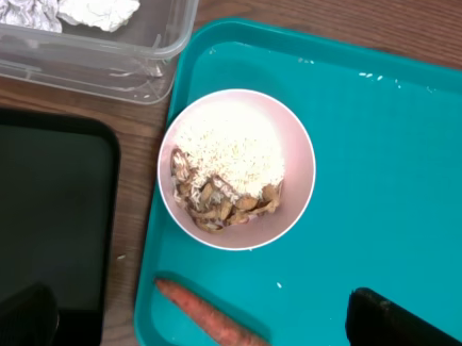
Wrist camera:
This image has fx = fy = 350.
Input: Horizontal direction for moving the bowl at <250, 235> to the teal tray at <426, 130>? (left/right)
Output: Right.
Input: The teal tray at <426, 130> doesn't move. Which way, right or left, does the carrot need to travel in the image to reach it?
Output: Right.
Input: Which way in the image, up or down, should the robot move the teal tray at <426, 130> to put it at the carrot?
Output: Down.
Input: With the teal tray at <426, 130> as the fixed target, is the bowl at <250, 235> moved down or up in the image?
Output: Up.
